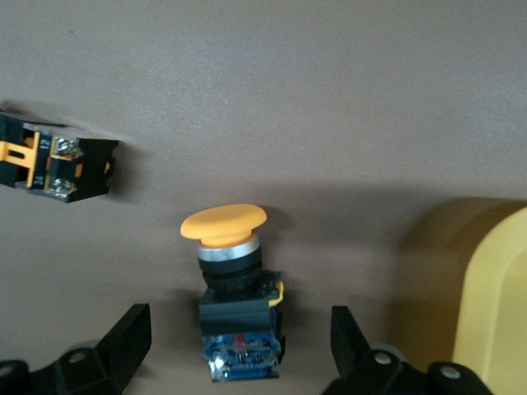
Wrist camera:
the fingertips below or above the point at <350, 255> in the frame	below
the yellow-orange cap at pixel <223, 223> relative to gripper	1 cm to the left, then 5 cm up, then 2 cm back
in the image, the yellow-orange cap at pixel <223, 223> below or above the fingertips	above
